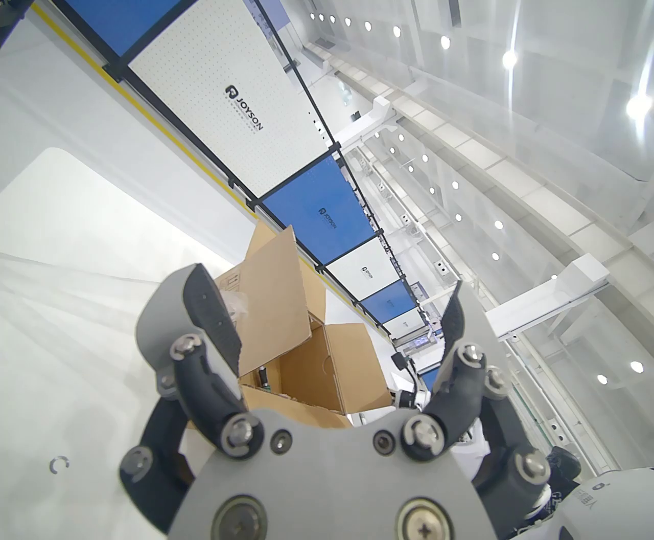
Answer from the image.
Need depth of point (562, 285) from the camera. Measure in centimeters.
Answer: 648.7cm.
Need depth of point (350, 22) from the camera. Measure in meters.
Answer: 9.750m.
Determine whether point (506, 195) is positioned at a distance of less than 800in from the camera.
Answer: Yes.
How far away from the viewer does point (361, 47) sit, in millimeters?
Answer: 10172mm.
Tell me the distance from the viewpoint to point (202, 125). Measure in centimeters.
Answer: 203.4cm.
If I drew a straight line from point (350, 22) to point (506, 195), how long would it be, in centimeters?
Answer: 965.5cm.
